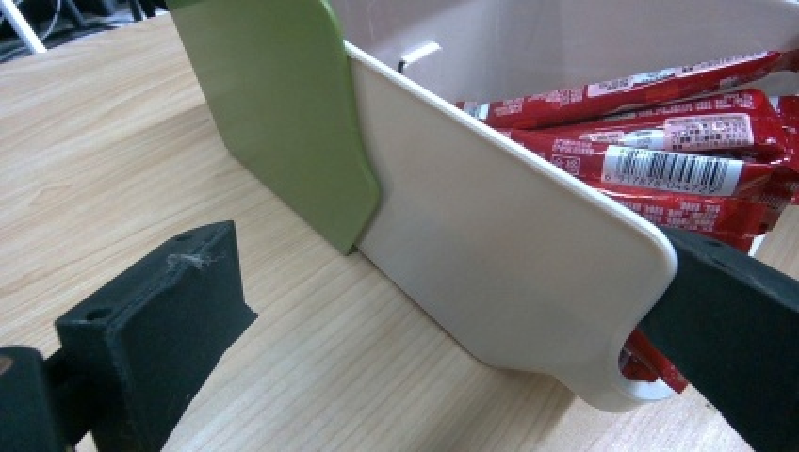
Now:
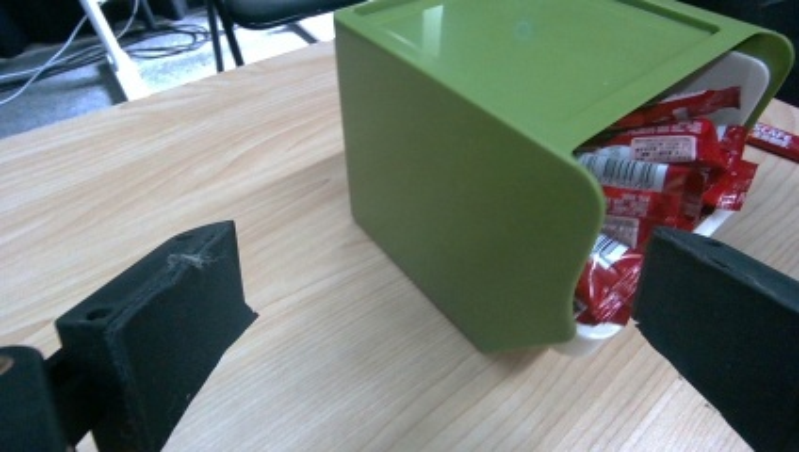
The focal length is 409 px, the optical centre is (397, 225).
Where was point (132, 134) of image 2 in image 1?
[0, 94]
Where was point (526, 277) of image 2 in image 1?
[329, 143]
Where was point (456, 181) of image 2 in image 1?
[257, 59]
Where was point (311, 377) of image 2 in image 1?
hidden
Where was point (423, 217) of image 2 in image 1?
[257, 117]
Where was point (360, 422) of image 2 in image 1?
hidden
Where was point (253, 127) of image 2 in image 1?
[134, 79]
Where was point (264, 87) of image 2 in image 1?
[150, 43]
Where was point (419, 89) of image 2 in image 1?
out of view
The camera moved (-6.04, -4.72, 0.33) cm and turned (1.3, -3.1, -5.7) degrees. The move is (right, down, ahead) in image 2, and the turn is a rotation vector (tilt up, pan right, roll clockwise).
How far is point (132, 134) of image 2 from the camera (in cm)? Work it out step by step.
Same point in image 1: (0, 94)
Lens distortion: small
Corrected for the turn = (0, 94) rotated by (-1.3, 3.1, 5.7) degrees = (57, 75)
Parallax in x = 57 − 132 = -75 px
Pixels from centre = 57 − 397 = -340 px
Depth = (focal length × move right − pixels from centre × move ahead) / parallax = (409 × (-6.04) − (-340) × 0.33) / (-75) = (-2470.36 − (-112.2)) / (-75) = -2358.16 / (-75) = 31.4 cm
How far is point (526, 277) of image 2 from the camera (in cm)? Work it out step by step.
Same point in image 1: (329, 143)
Lens distortion: small
Corrected for the turn = (329, 143) rotated by (-1.3, 3.1, 5.7) degrees = (360, 148)
Parallax in x = 360 − 526 = -166 px
Pixels from centre = 360 − 397 = -37 px
Depth = (focal length × move right − pixels from centre × move ahead) / parallax = (409 × (-6.04) − (-37) × 0.33) / (-166) = (-2470.36 − (-12.21)) / (-166) = -2458.15 / (-166) = 14.8 cm
